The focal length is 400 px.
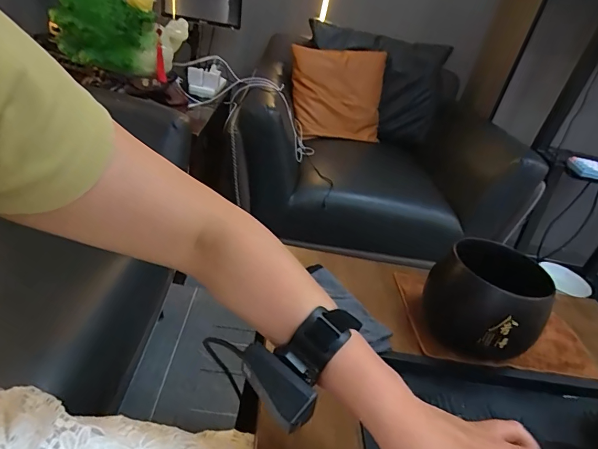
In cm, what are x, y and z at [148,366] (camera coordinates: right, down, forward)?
(-40.5, 38.1, 107.2)

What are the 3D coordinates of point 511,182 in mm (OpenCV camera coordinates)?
(719, -141, 1353)

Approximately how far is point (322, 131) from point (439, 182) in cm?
50.9

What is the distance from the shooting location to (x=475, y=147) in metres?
1.53

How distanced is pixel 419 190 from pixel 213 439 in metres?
1.32

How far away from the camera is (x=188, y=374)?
3.507 ft

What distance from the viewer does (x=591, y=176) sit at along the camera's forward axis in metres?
1.36

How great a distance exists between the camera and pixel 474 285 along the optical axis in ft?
1.61

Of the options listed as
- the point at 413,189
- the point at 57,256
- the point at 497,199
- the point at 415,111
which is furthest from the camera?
the point at 415,111

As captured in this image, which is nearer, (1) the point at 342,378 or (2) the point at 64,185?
(2) the point at 64,185

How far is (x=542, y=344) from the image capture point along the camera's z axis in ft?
1.97

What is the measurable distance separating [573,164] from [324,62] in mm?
989

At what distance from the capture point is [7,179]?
0.703 ft

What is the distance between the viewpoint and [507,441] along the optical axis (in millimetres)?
318

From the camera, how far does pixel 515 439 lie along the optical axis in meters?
0.32

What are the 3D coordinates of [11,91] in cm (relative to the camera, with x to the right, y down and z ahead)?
(-13.8, -6.4, 19.2)

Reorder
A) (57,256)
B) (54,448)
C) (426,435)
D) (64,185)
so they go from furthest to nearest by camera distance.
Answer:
(57,256), (54,448), (426,435), (64,185)

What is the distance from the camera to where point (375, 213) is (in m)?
1.34

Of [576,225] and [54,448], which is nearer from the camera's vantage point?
[54,448]

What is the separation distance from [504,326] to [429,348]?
0.11m

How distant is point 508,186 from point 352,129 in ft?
2.09

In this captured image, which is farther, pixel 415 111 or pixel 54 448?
pixel 415 111

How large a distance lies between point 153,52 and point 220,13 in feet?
4.43
